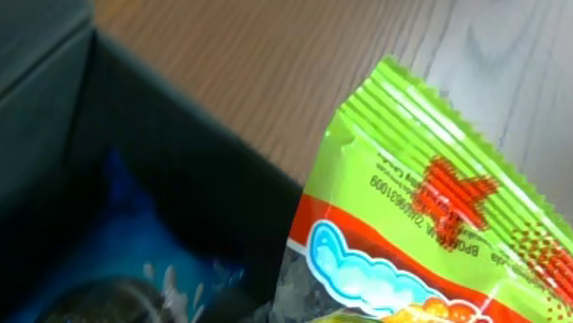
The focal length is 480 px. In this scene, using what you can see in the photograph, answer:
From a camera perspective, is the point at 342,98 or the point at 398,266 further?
the point at 342,98

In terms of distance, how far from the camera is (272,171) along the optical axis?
0.108m

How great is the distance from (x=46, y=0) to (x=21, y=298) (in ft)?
0.218

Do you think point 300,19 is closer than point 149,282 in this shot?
No

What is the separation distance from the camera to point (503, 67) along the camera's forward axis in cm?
34.1

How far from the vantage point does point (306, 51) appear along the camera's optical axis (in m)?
0.245

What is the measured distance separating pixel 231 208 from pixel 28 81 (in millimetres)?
52

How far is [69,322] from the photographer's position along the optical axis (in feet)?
0.349

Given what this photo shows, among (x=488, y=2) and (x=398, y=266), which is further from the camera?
(x=488, y=2)

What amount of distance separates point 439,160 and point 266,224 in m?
0.047

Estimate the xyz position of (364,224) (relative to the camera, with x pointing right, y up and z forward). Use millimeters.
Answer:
(15, -12, 88)

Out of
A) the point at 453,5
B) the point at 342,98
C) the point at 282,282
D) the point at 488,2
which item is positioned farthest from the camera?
the point at 488,2

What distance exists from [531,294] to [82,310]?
0.327ft

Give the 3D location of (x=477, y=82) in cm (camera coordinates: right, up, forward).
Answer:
(12.6, 5.2, 31.8)

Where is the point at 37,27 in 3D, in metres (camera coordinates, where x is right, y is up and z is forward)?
(-0.047, 0.025, 0.091)

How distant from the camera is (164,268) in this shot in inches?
4.72

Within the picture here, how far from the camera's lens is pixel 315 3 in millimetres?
263

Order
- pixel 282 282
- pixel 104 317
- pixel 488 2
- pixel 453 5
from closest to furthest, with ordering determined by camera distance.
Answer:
1. pixel 282 282
2. pixel 104 317
3. pixel 453 5
4. pixel 488 2

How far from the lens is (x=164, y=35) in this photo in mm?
205

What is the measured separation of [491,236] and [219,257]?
0.232 feet

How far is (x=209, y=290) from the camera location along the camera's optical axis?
0.416ft

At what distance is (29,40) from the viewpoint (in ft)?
0.293

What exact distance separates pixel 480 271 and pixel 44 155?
10.0 centimetres
